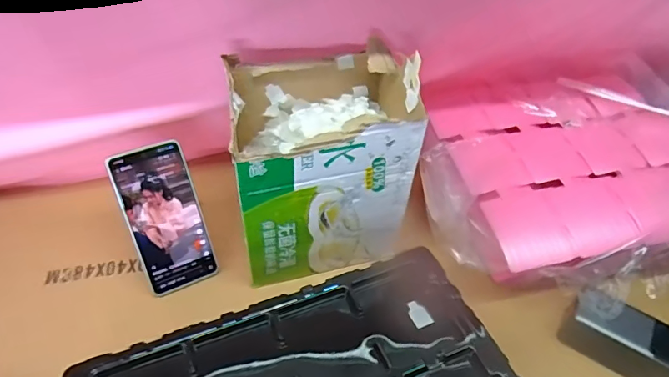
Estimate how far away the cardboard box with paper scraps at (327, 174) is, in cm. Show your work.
Opposite edges: (323, 58), (323, 272)
True span across the line of sight ≈ 24.5 cm
Span in the image = 272 - 58 = 214 px
Focal length ≈ 480 px
Distance from the camera = focal length · true span / span in the image = 480 · 24.5 / 214 = 55.0 cm
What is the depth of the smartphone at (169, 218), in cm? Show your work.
Opposite edges: (138, 148), (184, 287)
True span across the line of sight ≈ 16.5 cm
Span in the image = √((184 - 138)² + (287 - 148)²) = 146 px
Distance from the camera = focal length · true span / span in the image = 480 · 16.5 / 146 = 54.2 cm
